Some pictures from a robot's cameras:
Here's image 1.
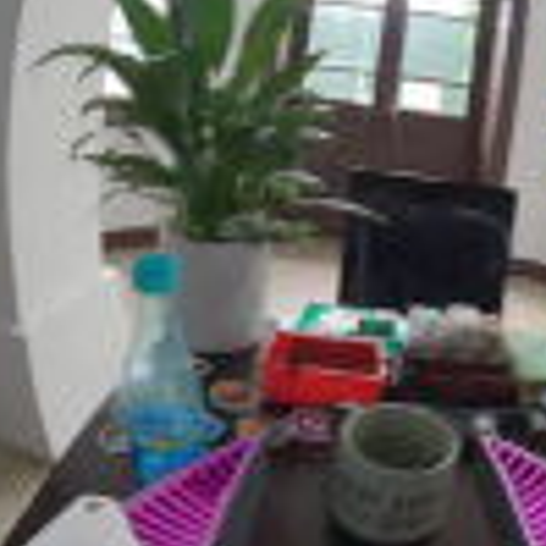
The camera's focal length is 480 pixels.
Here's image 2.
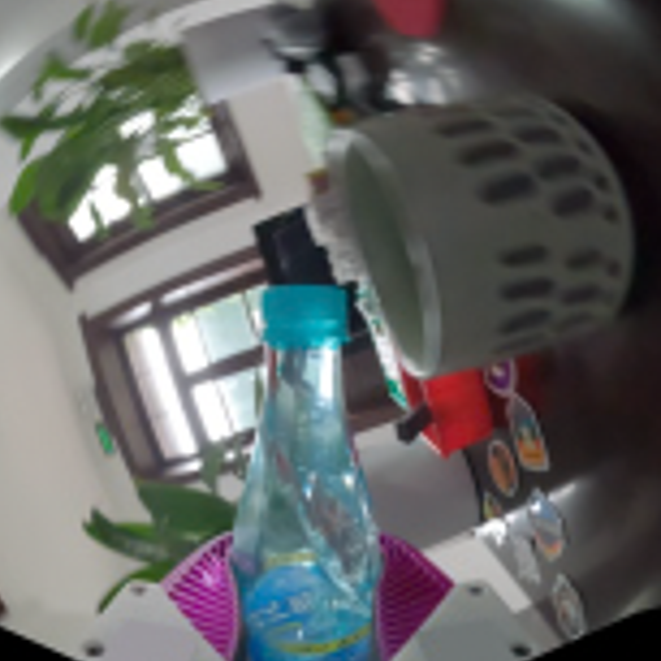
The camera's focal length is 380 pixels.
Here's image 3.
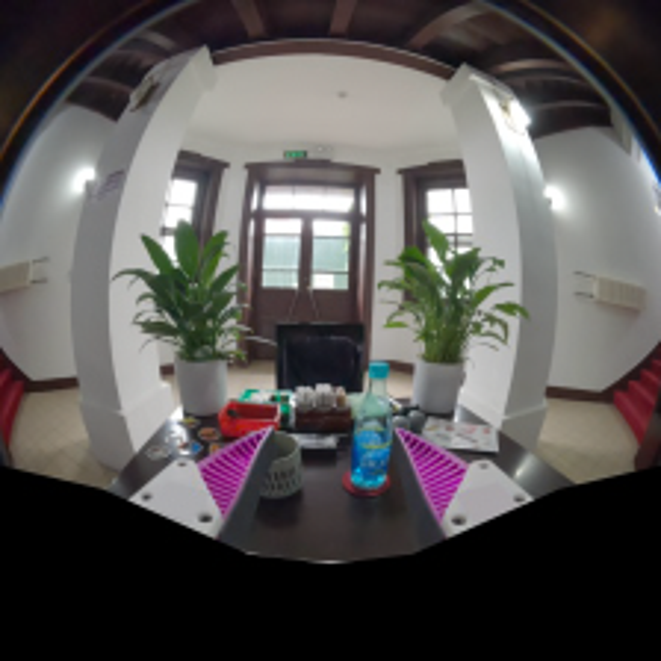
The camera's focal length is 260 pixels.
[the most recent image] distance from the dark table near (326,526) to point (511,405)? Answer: Around 130 cm, point to point.
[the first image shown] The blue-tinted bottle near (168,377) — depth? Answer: About 34 cm.
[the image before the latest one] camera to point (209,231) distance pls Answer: I'd say 325 cm.
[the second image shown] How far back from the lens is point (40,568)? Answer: Roughly 163 cm.
